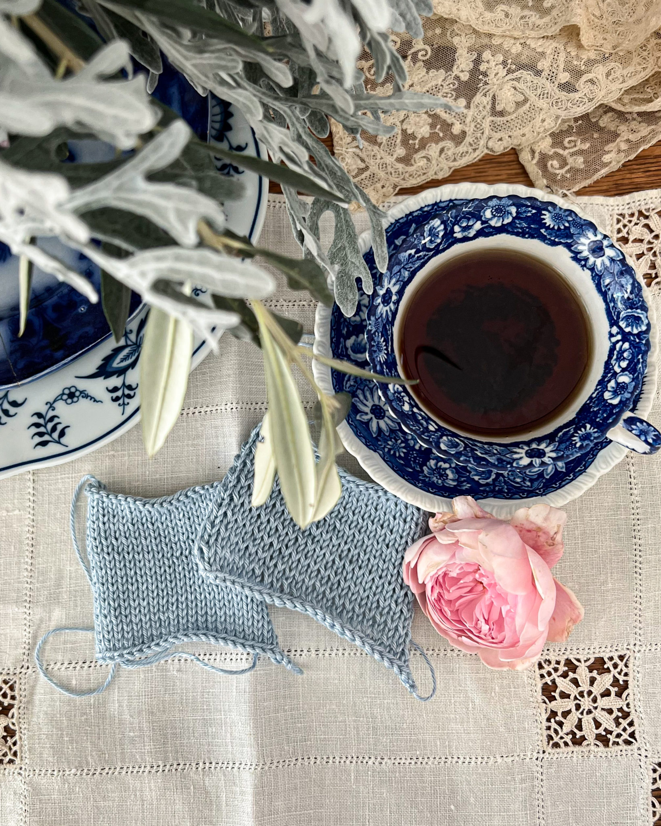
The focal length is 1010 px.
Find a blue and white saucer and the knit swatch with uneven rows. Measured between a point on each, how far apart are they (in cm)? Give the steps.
Blue and white saucer: at (402, 446), depth ≈ 42.1 cm
Knit swatch with uneven rows: at (319, 560), depth ≈ 47.6 cm
Gap across the image ≈ 6.6 cm
Depth gap = 47.6 - 42.1 = 5.5 cm
Total distance = √(gap across the image² + depth gap²) = √(6.6² + 5.5²) = 8.6 cm
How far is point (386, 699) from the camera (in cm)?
47.9
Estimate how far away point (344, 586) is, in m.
0.476
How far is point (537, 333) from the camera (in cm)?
43.4
